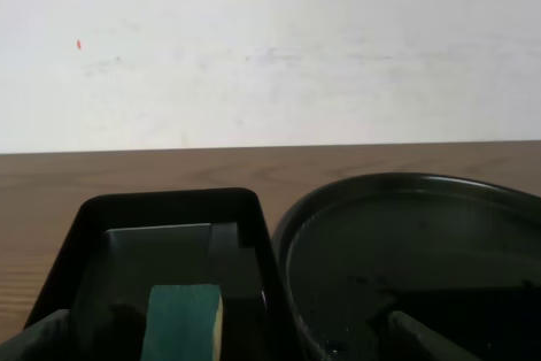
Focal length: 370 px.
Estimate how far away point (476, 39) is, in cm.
55.5
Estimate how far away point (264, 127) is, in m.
0.609
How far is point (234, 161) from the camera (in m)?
0.576
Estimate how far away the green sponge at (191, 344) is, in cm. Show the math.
True size ≈ 5.3 cm
Endpoints: (143, 344), (219, 344)
Size in pixels = 219 − 143 = 76 px
Distance from the camera = focal length × true size ÷ size in pixels = 370 × 5.3 ÷ 76 = 25.8 cm
